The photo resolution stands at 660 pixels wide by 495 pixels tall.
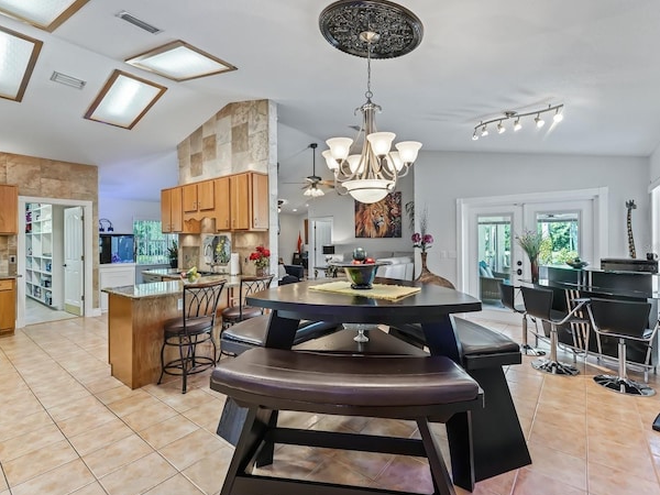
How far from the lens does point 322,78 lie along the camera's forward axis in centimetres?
335

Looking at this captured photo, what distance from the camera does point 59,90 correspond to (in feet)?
13.2

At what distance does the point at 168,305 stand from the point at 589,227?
537cm

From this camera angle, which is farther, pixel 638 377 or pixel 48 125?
pixel 48 125

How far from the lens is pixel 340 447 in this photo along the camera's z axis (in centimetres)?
179

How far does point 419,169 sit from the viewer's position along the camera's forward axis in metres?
6.09

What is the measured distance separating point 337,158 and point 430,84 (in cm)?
123

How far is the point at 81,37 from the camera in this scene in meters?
3.15

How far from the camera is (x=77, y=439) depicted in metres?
2.33

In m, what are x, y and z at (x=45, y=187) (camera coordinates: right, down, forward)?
(-4.52, -0.96, 5.50)

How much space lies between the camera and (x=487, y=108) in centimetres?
350

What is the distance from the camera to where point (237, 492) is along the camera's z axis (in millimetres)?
1580

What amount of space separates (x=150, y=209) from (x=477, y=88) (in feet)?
27.2

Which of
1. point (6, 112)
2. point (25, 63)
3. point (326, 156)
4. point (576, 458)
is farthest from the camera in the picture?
point (6, 112)

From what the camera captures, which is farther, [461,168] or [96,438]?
[461,168]

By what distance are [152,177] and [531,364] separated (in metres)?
7.21

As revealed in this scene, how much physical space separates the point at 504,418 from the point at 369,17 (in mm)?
2596

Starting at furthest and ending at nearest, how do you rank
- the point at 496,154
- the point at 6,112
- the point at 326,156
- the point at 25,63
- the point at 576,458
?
the point at 496,154, the point at 6,112, the point at 25,63, the point at 326,156, the point at 576,458

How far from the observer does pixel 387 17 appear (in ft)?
7.07

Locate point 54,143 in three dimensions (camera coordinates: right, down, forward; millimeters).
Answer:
(-4061, -1534, 5086)

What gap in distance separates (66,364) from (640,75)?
19.0 feet

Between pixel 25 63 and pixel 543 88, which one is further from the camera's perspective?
pixel 25 63

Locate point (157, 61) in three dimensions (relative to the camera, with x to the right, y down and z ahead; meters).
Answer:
(-1.77, -1.92, 3.54)
